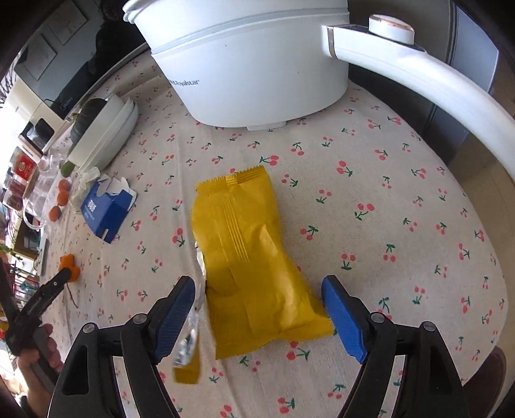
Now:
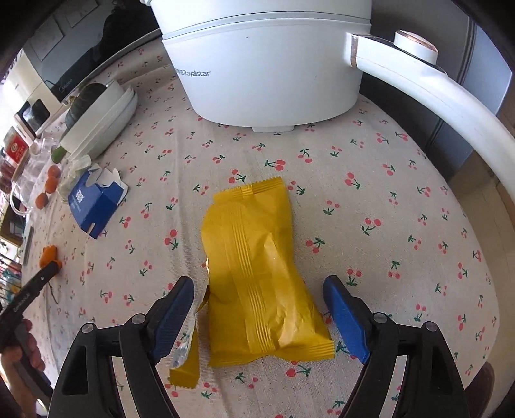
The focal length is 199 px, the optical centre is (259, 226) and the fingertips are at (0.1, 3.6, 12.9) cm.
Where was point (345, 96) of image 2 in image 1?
[332, 87]
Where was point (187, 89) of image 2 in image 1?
[182, 97]
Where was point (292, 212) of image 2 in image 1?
[284, 203]
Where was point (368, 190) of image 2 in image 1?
[360, 176]
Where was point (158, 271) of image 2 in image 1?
[167, 267]
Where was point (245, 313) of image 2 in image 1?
[246, 303]
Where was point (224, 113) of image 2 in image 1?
[218, 117]
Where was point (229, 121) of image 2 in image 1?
[224, 123]
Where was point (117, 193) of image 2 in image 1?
[127, 200]
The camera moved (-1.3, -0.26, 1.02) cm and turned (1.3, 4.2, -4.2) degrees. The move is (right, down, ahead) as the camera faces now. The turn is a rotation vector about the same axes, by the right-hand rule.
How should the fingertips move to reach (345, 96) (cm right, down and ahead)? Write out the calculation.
Same point in image 1: (332, 87)
Lens distortion: large, but it has little effect on this depth
With the camera's turn undone = (332, 87) rotated by (-1.3, -4.2, 4.2) degrees = (324, 102)
Disparity in x = 324 - 345 = -21 px
Pixels from centre = 324 - 259 = 65 px
Depth = (focal length * move right - pixels from centre * move ahead) / disparity = (199 * (-1.3) - 65 * 1.02) / (-21) = (-258.7 - 66.3) / (-21) = -325 / (-21) = 15.5 cm
Right of the camera: about 8.8 cm
Down from the camera: about -13.1 cm
From the fingertips = (right, down, depth) - fingertips = (8.8, -13.1, 15.5) - (0.1, 3.6, 12.9) = (8.7, -16.7, 2.6) cm
Between the fingers? no
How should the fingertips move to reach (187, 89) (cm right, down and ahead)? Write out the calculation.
Same point in image 1: (182, 97)
Lens distortion: large, but it has little effect on this depth
With the camera's turn undone = (182, 97) rotated by (-1.3, -4.2, 4.2) degrees = (176, 94)
Disparity in x = 176 - 187 = -11 px
Pixels from centre = 176 - 259 = -83 px
Depth = (focal length * move right - pixels from centre * move ahead) / disparity = (199 * (-1.3) - (-83) * 1.02) / (-11) = (-258.7 - (-84.66)) / (-11) = -174.04 / (-11) = 15.8 cm
Right of the camera: about -7.3 cm
Down from the camera: about -14.1 cm
From the fingertips = (right, down, depth) - fingertips = (-7.3, -14.1, 15.8) - (0.1, 3.6, 12.9) = (-7.4, -17.7, 2.9) cm
Between the fingers? no
